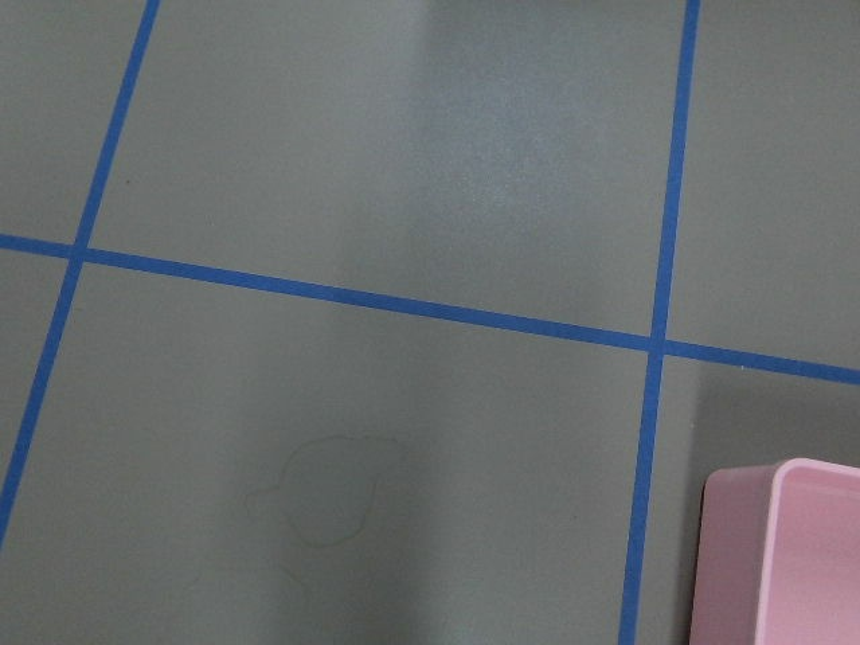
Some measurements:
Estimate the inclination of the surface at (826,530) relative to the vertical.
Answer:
approximately 89 degrees
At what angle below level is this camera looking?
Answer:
approximately 80 degrees
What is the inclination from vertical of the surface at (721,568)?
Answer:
approximately 5 degrees
